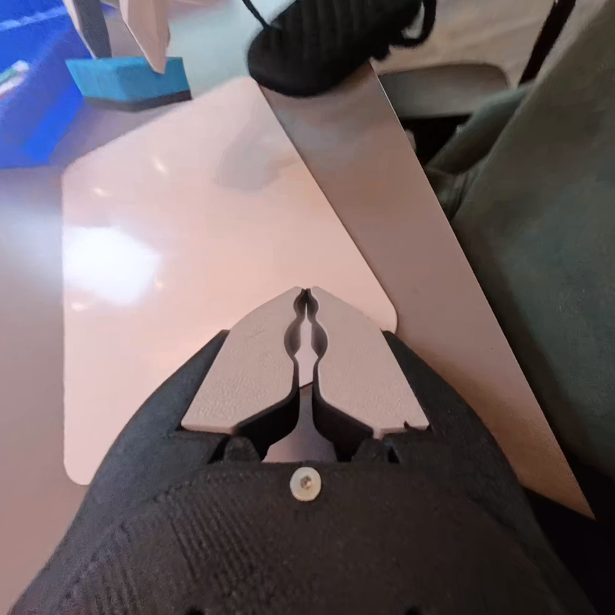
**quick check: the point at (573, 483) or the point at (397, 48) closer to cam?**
Going with the point at (573, 483).

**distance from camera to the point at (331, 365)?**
82 mm, roughly.

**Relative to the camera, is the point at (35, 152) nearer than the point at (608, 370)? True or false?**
false

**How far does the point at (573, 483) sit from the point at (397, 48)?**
~1976 mm

